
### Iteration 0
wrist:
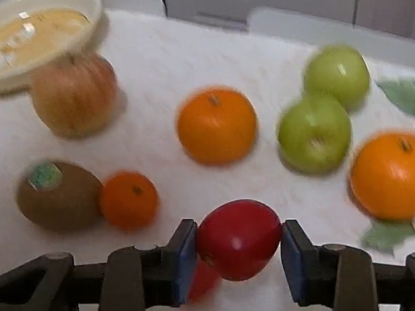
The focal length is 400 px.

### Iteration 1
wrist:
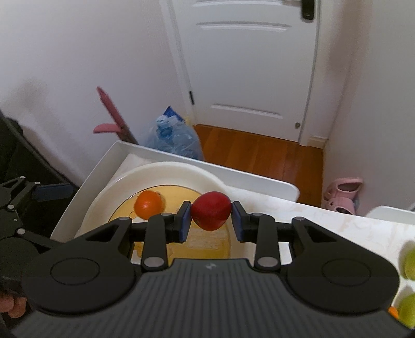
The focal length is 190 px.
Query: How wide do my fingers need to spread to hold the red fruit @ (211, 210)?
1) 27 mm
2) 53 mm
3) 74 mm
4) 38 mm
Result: 1
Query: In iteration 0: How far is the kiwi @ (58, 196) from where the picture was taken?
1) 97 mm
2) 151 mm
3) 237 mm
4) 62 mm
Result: 3
